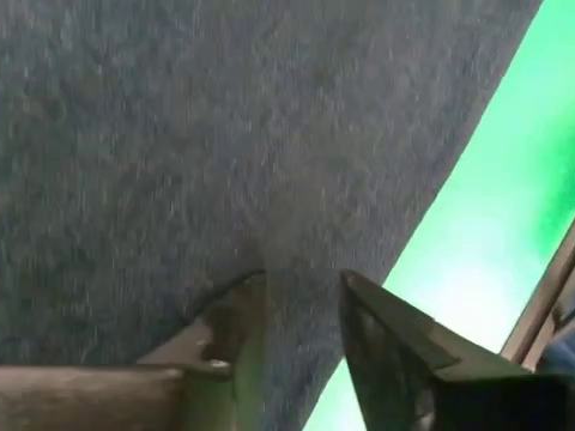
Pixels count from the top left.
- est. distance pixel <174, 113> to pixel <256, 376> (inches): 3
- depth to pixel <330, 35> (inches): 5
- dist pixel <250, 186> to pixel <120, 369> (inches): 3
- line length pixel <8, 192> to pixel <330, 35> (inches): 4
